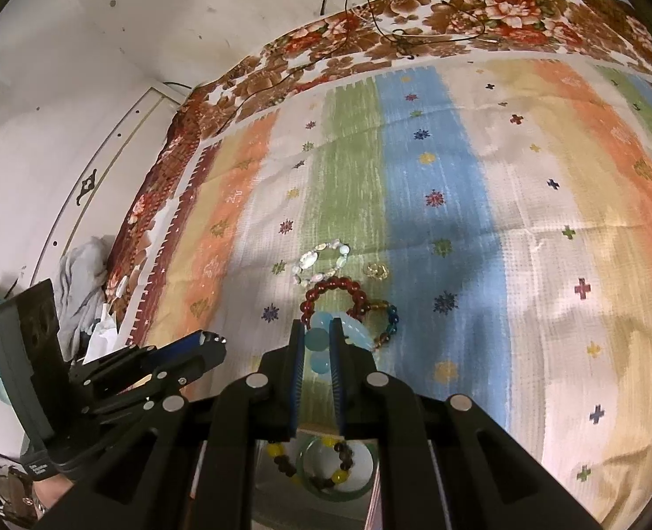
What's the depth of the spot at pixel column 462, row 388 in this frame? Reply in plain English. 18.0 centimetres.
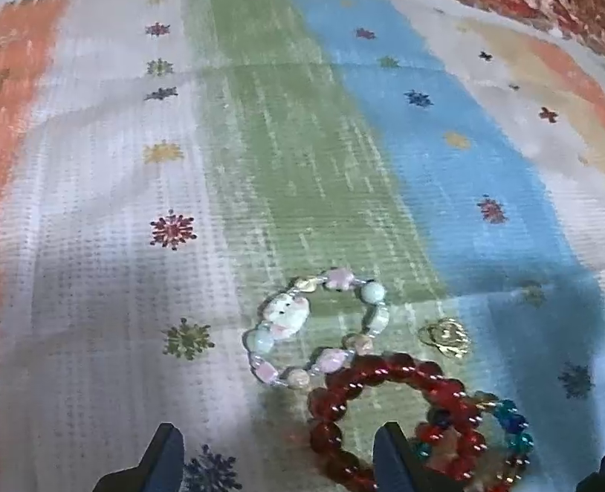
What's the depth of the spot at pixel column 146, row 220 in this frame? Reply in plain English. 21.7 centimetres.
